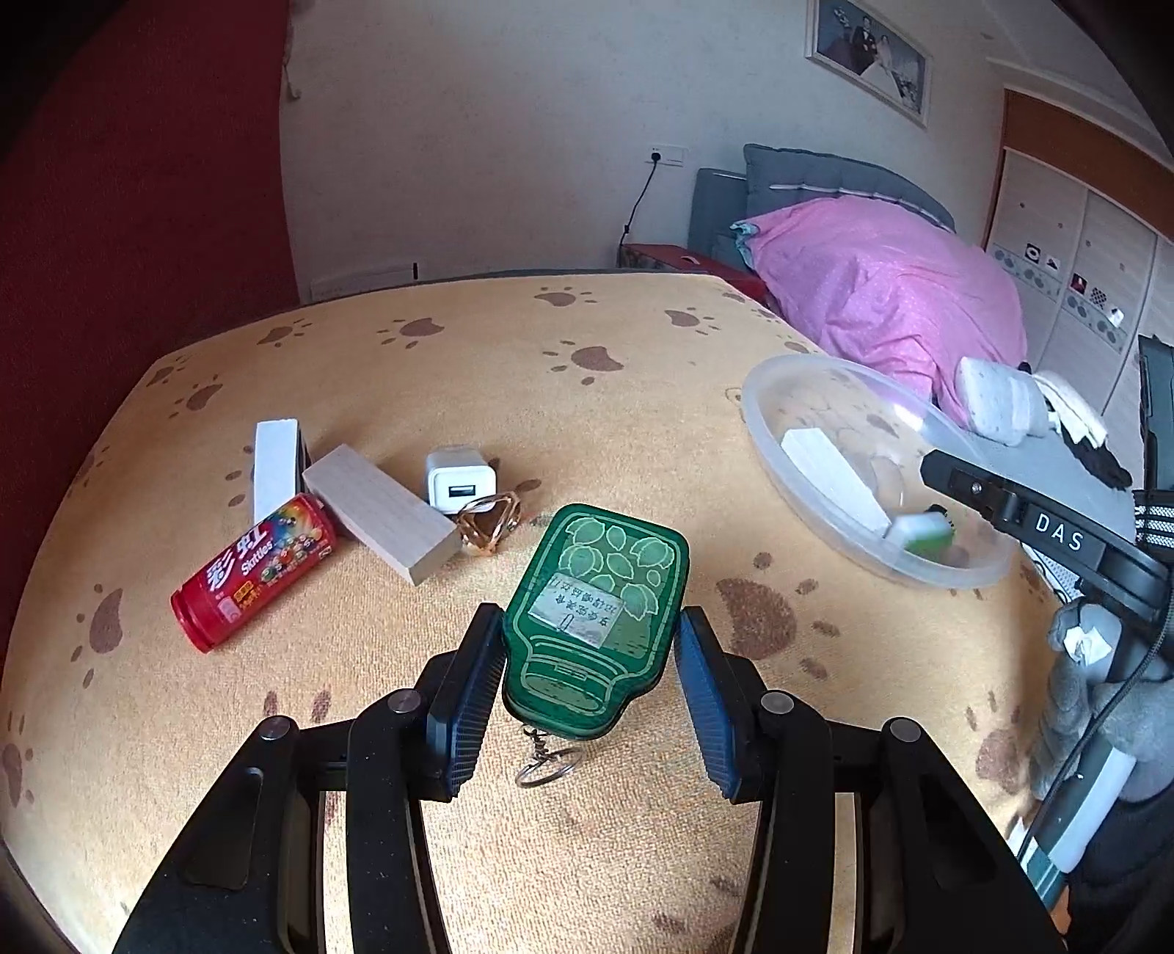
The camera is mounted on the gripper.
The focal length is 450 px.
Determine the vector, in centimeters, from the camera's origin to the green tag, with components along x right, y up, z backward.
(0.2, -3.0, -11.1)
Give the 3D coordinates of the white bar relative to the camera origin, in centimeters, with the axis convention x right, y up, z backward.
(-16.6, 1.7, -20.0)
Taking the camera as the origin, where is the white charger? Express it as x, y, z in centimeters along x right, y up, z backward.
(-5.5, 0.7, -19.2)
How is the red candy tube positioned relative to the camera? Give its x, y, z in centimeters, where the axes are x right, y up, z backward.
(-14.5, -3.3, -15.5)
